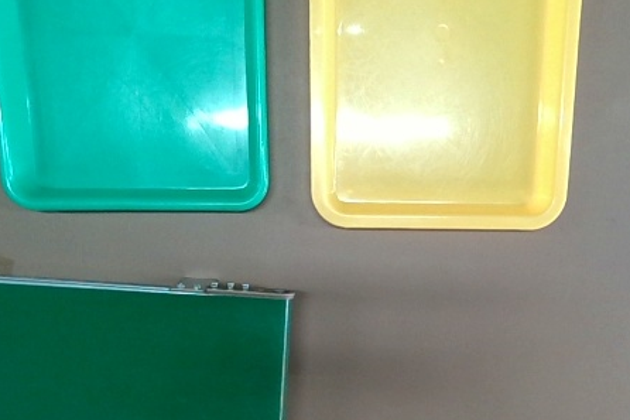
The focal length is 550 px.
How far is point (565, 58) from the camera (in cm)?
54.9
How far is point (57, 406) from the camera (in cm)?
51.5
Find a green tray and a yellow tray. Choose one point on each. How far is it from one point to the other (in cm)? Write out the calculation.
Green tray: at (127, 68), depth ≈ 52.9 cm
Yellow tray: at (444, 48), depth ≈ 55.3 cm
Difference across the image ≈ 31.2 cm
Depth difference = 55.3 - 52.9 = 2.4 cm
Total distance = √(difference across the image² + depth difference²) = √(31.2² + 2.4²) = 31.3 cm
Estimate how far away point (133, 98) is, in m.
0.535
